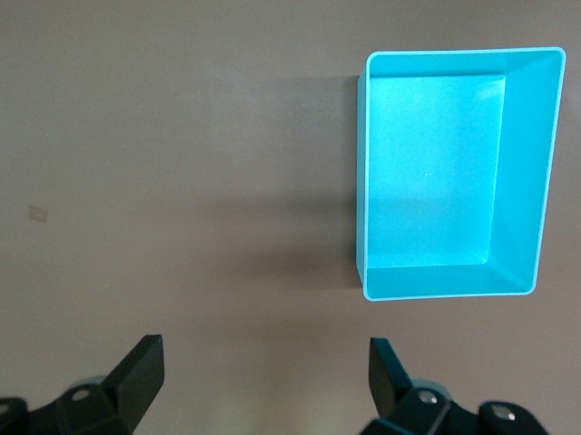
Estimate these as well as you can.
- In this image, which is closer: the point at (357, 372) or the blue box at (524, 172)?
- The blue box at (524, 172).
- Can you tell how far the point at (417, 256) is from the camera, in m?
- 0.572m.
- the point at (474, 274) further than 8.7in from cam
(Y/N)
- Y.
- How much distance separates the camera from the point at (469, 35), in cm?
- 50.2cm.
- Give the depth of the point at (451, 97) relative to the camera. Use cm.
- 51.9cm.
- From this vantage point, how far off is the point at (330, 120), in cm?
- 52.5cm.
